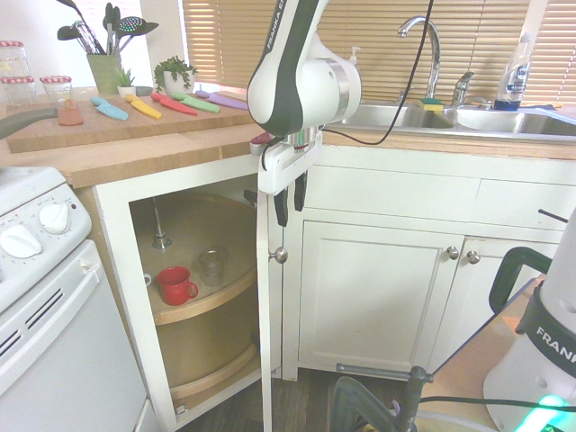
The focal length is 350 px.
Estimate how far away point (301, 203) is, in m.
0.76
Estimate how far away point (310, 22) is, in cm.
40.3
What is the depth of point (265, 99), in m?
0.46
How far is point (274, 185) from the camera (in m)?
0.61
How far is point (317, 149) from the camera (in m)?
0.73
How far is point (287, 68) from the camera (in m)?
0.43
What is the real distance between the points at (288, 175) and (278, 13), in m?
0.28
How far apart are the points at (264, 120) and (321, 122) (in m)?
0.09
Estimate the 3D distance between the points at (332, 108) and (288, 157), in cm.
15.2
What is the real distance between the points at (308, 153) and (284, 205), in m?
0.12
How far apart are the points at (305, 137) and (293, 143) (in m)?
0.02
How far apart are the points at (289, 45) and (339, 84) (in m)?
0.11
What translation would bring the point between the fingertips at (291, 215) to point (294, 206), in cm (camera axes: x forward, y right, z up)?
2.4, 0.8, 2.0
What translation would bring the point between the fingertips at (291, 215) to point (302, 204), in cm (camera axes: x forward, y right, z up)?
1.2, 2.5, 2.3
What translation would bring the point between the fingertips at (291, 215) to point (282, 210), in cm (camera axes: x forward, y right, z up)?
-5.5, -1.8, 1.1
